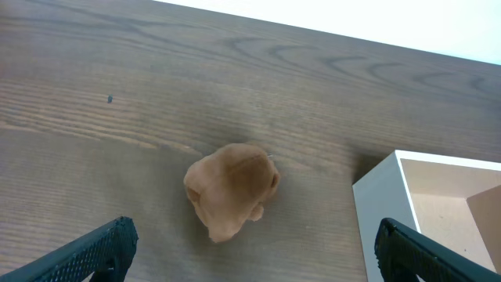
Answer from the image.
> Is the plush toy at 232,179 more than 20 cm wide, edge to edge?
No
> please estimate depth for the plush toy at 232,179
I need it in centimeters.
25.7 cm
